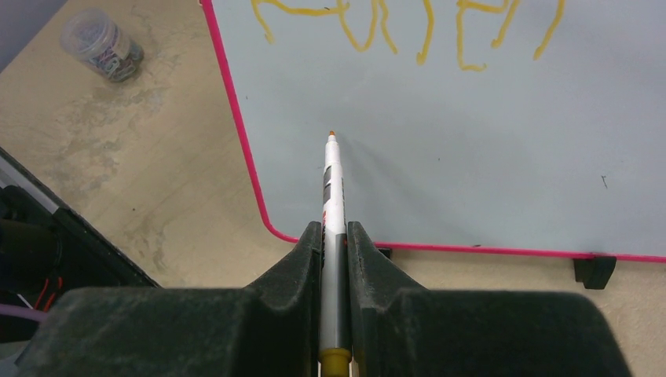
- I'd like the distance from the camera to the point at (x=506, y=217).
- 23.8 centimeters
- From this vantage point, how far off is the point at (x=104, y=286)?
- 32.9 centimeters
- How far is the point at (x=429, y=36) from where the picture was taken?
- 17.7 centimeters
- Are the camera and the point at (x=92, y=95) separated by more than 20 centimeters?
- yes
